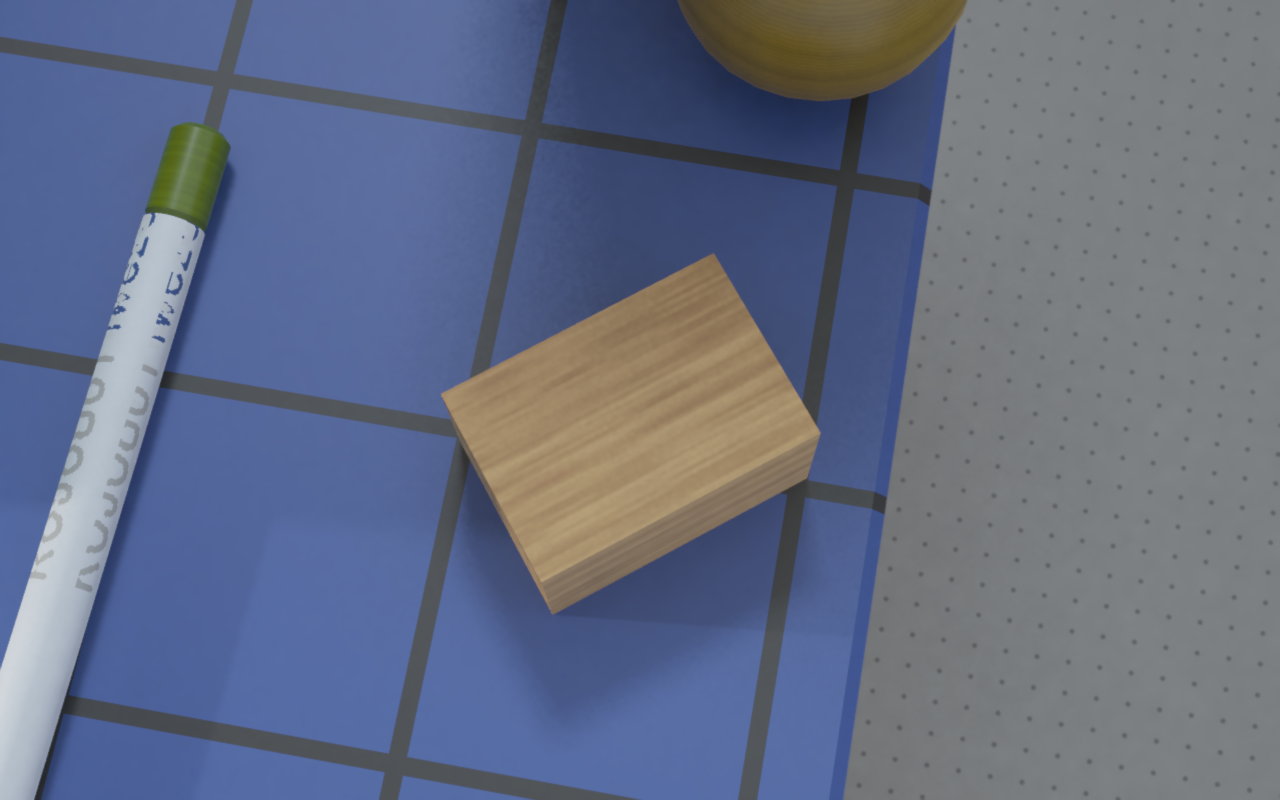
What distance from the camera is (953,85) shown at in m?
1.262

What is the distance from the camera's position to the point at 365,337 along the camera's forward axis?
260mm

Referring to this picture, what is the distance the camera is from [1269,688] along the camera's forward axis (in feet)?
3.750

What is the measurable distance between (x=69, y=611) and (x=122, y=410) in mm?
28

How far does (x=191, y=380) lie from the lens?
0.849 ft

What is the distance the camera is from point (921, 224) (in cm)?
26.5

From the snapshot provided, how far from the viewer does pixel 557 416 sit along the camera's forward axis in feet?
0.762

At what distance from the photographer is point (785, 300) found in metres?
0.261

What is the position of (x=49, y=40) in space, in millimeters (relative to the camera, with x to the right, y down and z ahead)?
(-88, -54, 274)

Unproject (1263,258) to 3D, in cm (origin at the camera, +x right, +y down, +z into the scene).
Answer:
(41.4, -9.4, 122.3)

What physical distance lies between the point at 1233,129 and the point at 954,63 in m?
0.193

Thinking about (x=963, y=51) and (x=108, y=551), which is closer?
(x=108, y=551)

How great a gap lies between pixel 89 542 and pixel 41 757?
0.093ft

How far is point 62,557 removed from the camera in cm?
24.3

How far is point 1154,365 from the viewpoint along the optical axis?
1203 mm

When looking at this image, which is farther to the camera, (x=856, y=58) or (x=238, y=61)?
(x=238, y=61)

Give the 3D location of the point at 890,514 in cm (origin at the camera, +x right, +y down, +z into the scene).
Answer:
(16.0, 7.3, 117.8)

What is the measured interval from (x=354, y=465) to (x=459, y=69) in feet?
0.202

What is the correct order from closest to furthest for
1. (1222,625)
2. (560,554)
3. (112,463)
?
(560,554), (112,463), (1222,625)

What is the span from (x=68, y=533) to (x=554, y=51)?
0.098 metres

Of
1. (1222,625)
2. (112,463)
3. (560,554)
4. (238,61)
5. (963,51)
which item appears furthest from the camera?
(963,51)

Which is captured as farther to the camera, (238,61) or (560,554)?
(238,61)

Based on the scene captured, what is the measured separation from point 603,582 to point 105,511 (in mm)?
67
